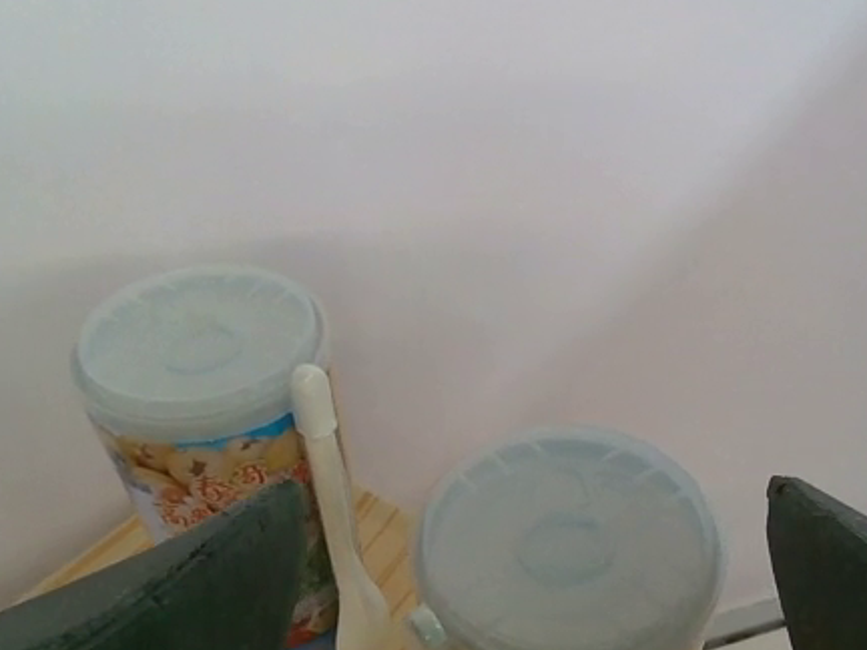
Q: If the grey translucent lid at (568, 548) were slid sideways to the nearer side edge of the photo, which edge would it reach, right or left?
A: right
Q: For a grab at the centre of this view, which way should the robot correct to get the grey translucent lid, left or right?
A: right
